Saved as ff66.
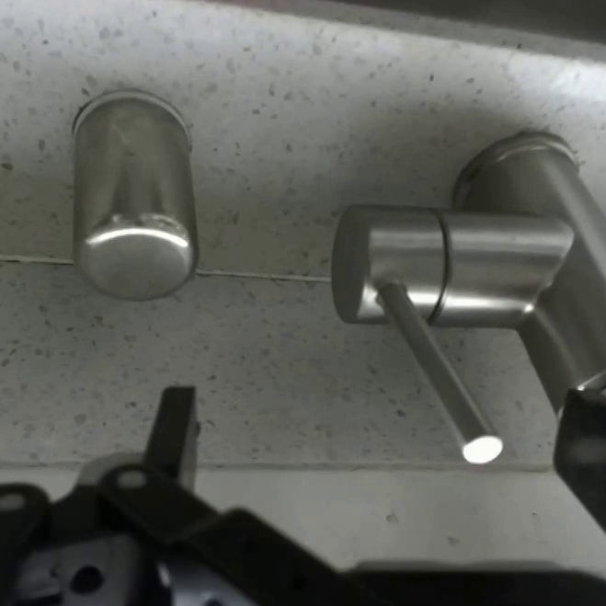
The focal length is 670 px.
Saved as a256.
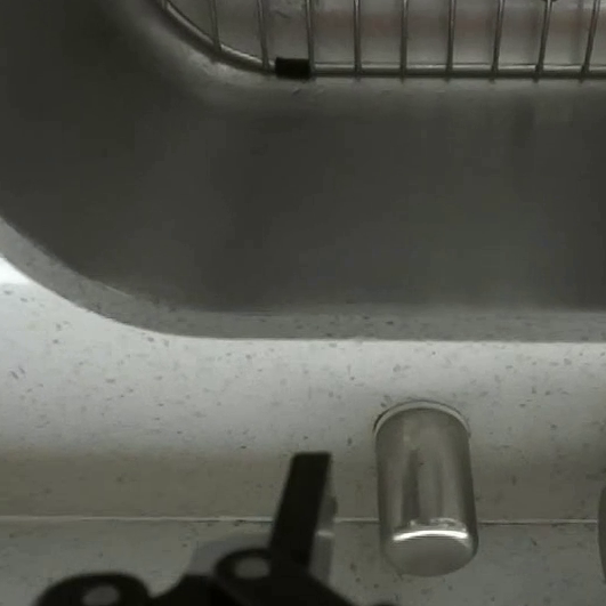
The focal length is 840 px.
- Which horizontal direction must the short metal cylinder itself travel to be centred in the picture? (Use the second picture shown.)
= left
